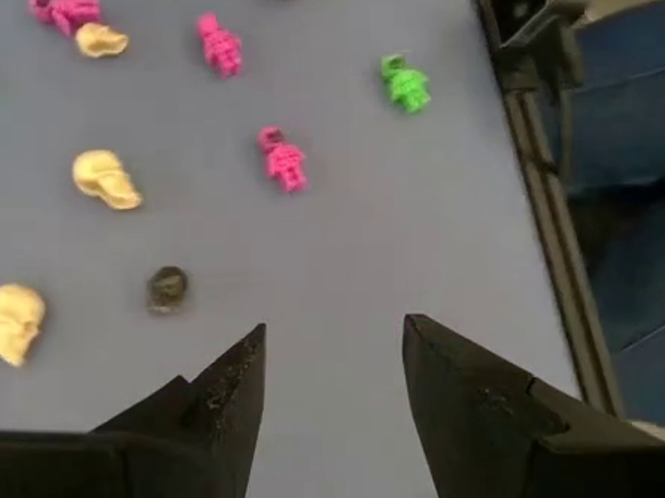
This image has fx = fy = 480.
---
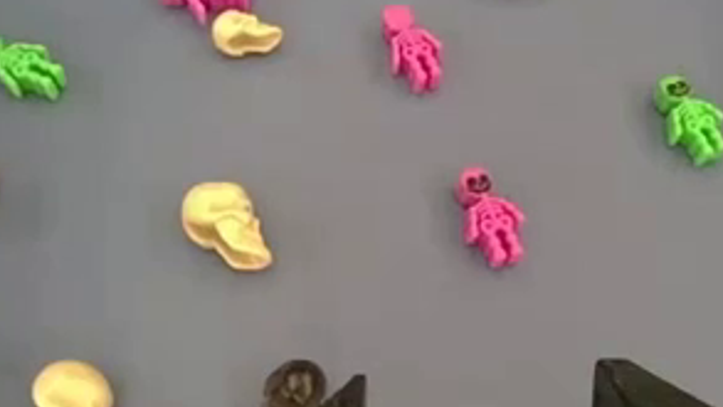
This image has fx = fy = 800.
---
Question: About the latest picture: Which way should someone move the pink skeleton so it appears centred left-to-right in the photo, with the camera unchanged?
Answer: left

